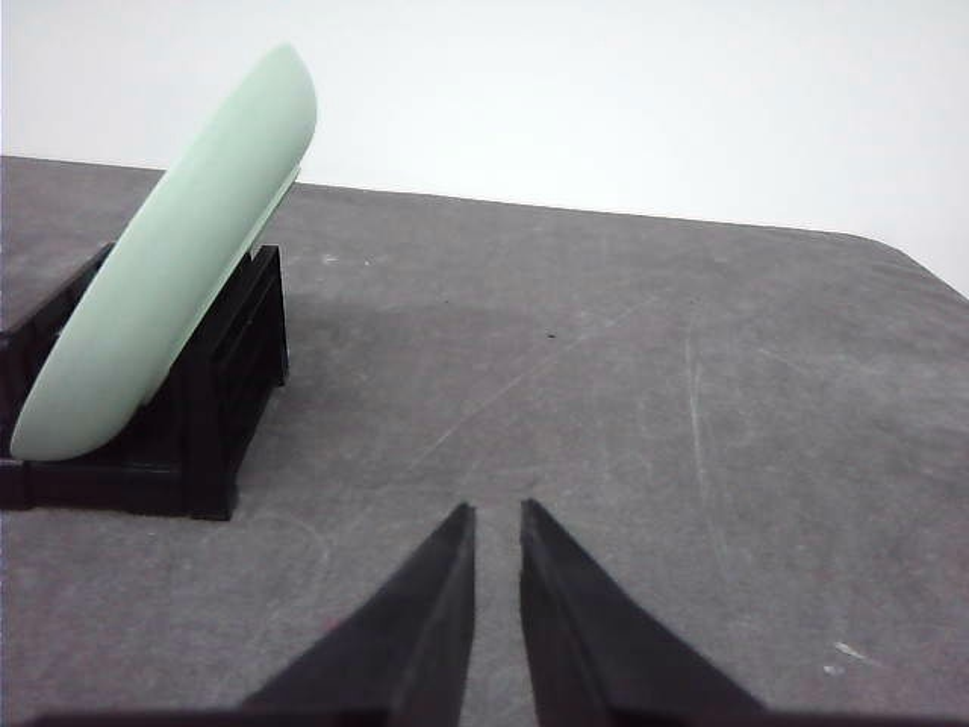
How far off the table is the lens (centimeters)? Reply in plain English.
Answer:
The lens's height over the table is 21.6 cm.
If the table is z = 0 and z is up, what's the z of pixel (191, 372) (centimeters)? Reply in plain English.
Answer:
Relative to the table, the height of pixel (191, 372) is 7.2 cm.
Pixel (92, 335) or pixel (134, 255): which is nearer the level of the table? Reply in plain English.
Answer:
Of pixel (92, 335) and pixel (134, 255), pixel (92, 335) is lower.
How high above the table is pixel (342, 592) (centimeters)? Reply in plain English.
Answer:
Pixel (342, 592) is 0.0 cm above the table.
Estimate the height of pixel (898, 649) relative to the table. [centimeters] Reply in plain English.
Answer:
Pixel (898, 649) is 0.0 cm above the table.
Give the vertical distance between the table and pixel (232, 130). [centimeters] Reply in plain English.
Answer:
Pixel (232, 130) is 16.0 cm above the table.
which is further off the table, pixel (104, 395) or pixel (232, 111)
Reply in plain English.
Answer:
Of pixel (104, 395) and pixel (232, 111), pixel (232, 111) is higher.
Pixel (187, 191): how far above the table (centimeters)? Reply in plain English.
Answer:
Measured up from the table, pixel (187, 191) is at 14.5 cm.
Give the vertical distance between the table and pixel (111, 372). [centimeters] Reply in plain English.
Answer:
Pixel (111, 372) is 9.0 cm above the table.
